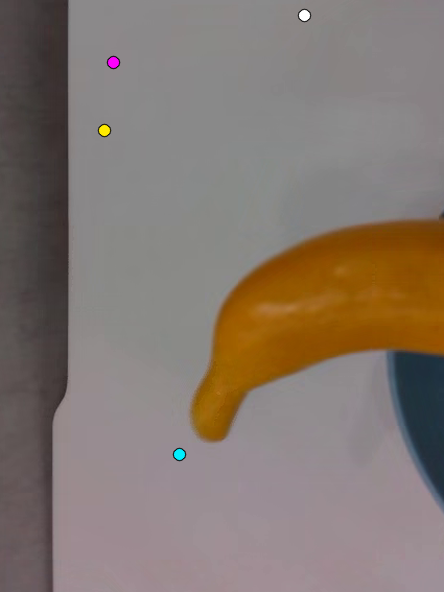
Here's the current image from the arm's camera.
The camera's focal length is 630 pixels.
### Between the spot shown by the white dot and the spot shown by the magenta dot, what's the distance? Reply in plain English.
Around 16.0 cm.

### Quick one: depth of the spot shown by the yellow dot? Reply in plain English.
Approximately 44.7 cm.

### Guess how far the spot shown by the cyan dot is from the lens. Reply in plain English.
The spot shown by the cyan dot sits about 46.9 cm away.

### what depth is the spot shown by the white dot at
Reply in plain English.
Somewhere near 31.2 cm.

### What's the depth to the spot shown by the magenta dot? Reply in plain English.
Estimated at 42.3 cm.

